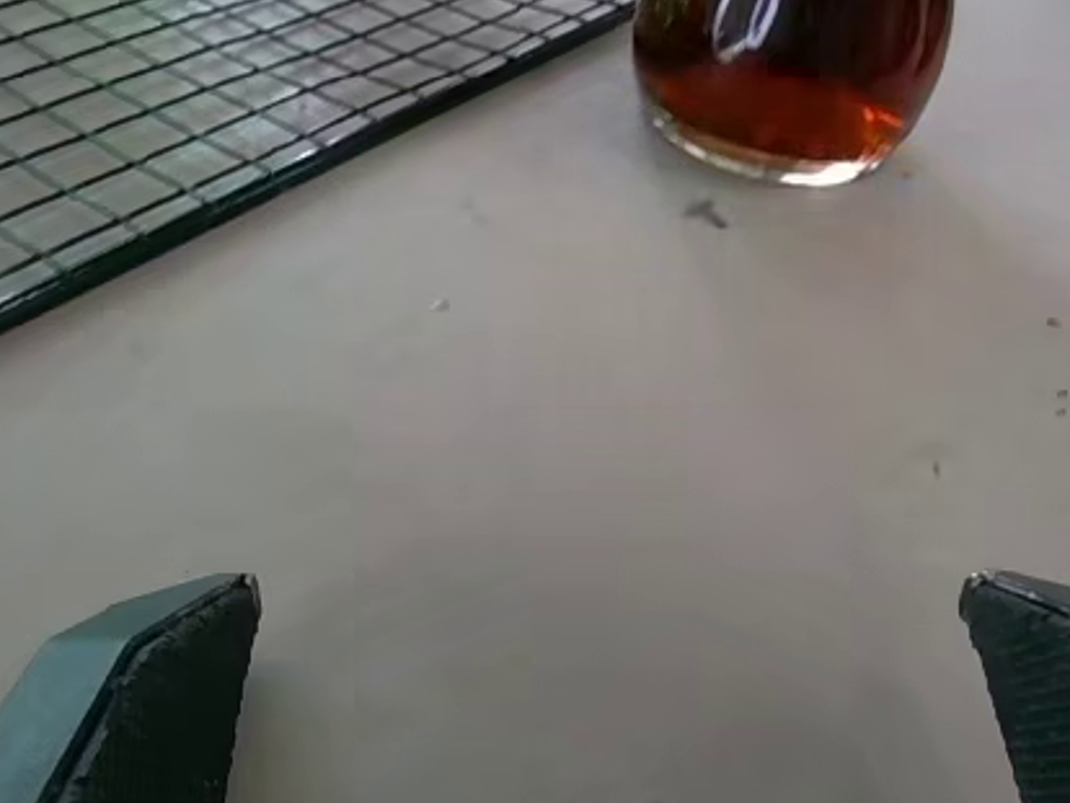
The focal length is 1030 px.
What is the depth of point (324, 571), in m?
0.11
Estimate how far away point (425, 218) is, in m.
0.16
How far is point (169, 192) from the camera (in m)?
0.15
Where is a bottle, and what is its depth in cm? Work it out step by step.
Location: (805, 68)
Endpoints: (634, 50), (947, 50)
Apparent size = 947 - 634 = 313 px
Real size ≈ 5.6 cm
Depth = focal length × real size / apparent size = 1030 × 5.6 / 313 = 18.4 cm
